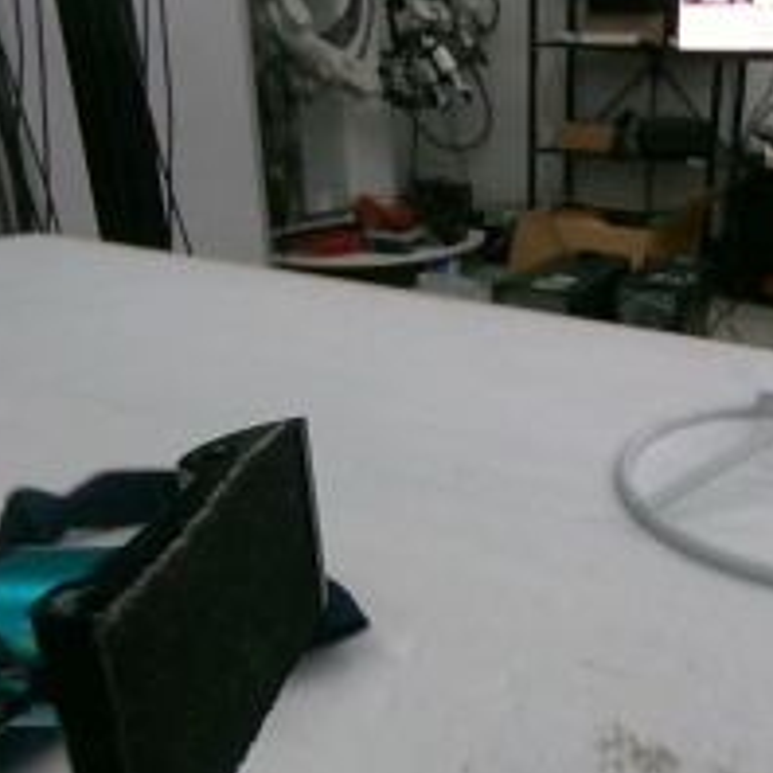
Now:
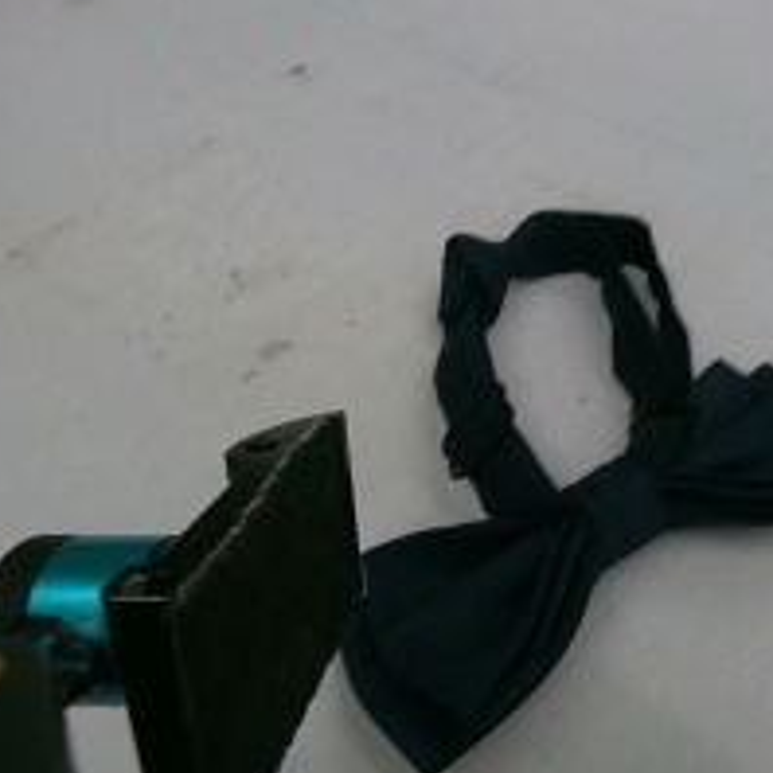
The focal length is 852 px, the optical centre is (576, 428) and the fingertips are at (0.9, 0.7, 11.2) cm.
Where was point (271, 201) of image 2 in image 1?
out of view
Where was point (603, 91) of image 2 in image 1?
[211, 410]
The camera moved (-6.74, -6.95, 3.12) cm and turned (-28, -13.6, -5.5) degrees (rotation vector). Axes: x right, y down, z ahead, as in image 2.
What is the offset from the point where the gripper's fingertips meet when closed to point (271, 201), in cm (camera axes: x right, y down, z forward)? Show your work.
Match in image 1: out of view, so can't triangulate
Depth ≈ 26.5 cm
Right of the camera = (x - centre x) * depth / focal length = (271 - 576) * 26.5 / 852 = -9.5 cm
Down from the camera = (y - centre y) * depth / focal length = (201 - 428) * 26.5 / 852 = -7.1 cm
Offset = (right, down, depth) - fingertips = (-9.5, -7.1, 26.5) - (0.9, 0.7, 11.2) = (-10.4, -7.8, 15.3) cm
Between the fingers? no
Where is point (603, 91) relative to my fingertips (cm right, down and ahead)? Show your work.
Match in image 1: (211, 410)
Lens distortion: small
With the camera's turn undone = (211, 410) rotated by (28, 13.6, 5.5) degrees = (425, -61)
Disparity in x = 425 - 603 = -178 px
Pixels from centre = 425 - 576 = -151 px
Depth = (focal length * move right - pixels from centre * move ahead) / disparity = (852 * (-6.74) - (-151) * 3.12) / (-178) = (-5742.48 - (-471.12)) / (-178) = -5271.36 / (-178) = 29.6 cm
Right of the camera = (x - centre x) * depth / focal length = (603 - 576) * 29.6 / 852 = 0.9 cm
Down from the camera = (y - centre y) * depth / focal length = (91 - 428) * 29.6 / 852 = -11.7 cm
Offset = (right, down, depth) - fingertips = (0.9, -11.7, 29.6) - (0.9, 0.7, 11.2) = (0.0, -12.4, 18.4) cm
Between the fingers? no
